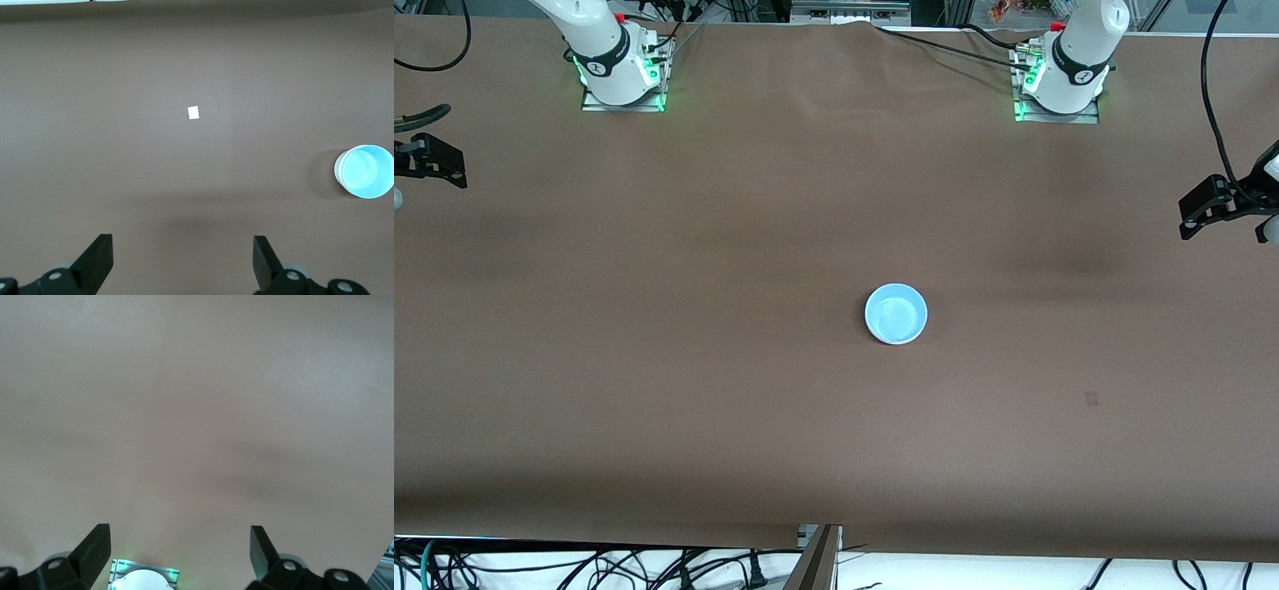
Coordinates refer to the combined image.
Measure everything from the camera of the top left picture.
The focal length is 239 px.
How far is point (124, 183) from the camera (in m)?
0.600
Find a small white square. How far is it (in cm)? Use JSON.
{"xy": [192, 112], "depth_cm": 58.8}
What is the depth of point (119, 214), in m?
0.603
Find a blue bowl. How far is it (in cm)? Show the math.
Location: (366, 172)
Edge pixels: (364, 145), (364, 197)
Apparent size = 197 - 145 = 52 px
Physical size ≈ 12.3 cm
Depth = focal length × physical size / apparent size = 239 × 12.3 / 52 = 56.5 cm
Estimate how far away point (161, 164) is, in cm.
59.5
